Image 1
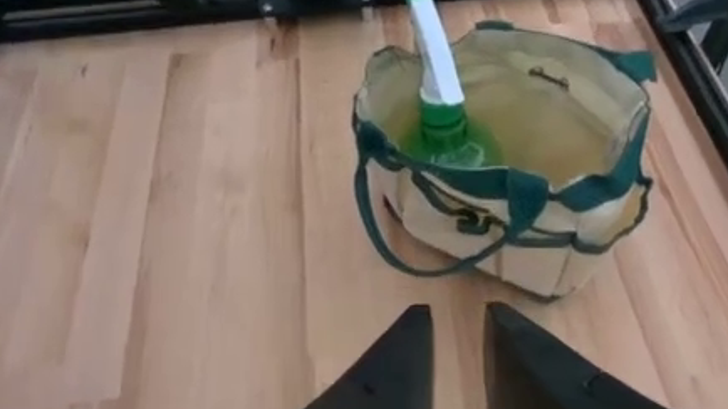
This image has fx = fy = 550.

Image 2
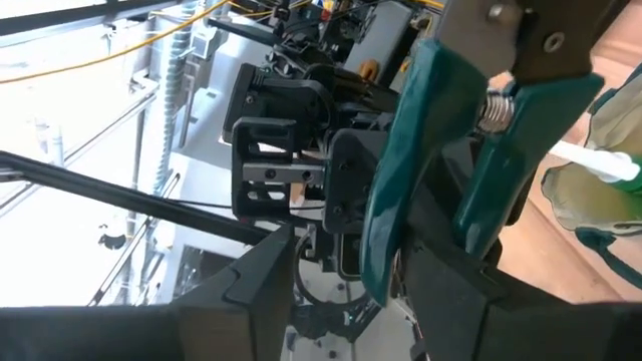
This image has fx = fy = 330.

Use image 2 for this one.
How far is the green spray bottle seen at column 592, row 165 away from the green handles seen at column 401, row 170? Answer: 26.3 cm
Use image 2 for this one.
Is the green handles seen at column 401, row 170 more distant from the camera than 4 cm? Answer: yep
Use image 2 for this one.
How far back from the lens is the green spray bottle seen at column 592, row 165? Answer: 26.6 cm
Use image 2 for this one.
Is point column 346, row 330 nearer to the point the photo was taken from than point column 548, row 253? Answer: nope
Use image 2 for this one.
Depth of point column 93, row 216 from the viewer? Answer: 393.6 cm
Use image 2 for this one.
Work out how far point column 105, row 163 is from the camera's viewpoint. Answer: 376.4 cm
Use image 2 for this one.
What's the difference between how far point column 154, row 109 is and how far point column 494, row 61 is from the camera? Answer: 440.6 cm
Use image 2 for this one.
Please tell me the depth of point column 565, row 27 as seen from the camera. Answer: 7.9 cm
